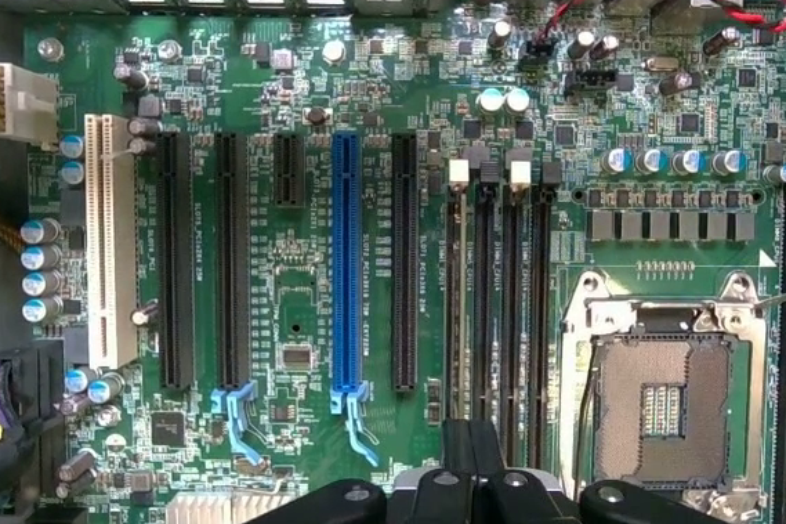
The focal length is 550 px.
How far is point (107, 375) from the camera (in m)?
0.20
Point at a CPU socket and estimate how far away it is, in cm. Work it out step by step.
Location: (665, 398)
Endpoints: (659, 485), (664, 335)
Apparent span = √((664 − 659)² + (485 − 335)²) = 150 px
Actual span ≈ 5.7 cm
Distance from the camera = focal length × actual span / apparent span = 550 × 5.7 / 150 = 20.9 cm
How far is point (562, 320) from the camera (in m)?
0.20
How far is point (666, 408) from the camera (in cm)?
20.2
